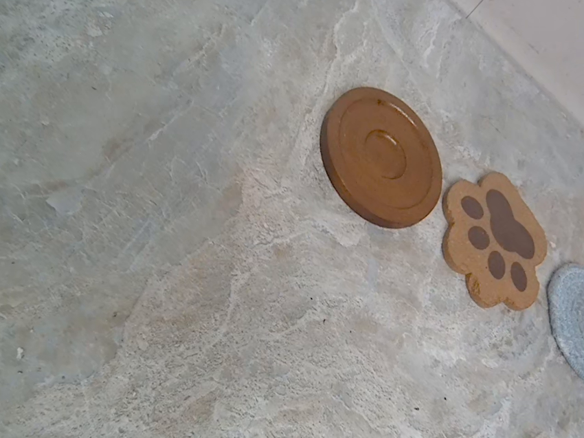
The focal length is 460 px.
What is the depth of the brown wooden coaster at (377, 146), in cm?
34.0
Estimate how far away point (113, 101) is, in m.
0.281
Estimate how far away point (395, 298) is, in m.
0.340
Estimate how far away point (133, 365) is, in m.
0.246
